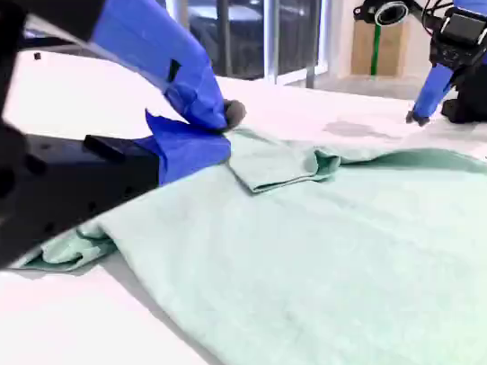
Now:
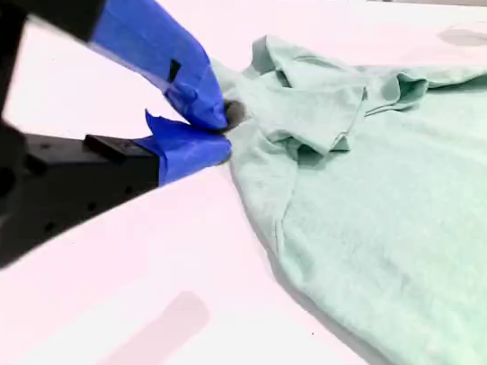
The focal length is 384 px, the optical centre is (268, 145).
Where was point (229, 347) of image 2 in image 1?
out of view
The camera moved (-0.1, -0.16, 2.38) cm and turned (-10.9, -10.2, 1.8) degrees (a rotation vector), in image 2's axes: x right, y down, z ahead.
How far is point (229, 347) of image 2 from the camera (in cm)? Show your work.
Same point in image 1: out of view, so can't triangulate
Estimated depth ≈ 11.8 cm
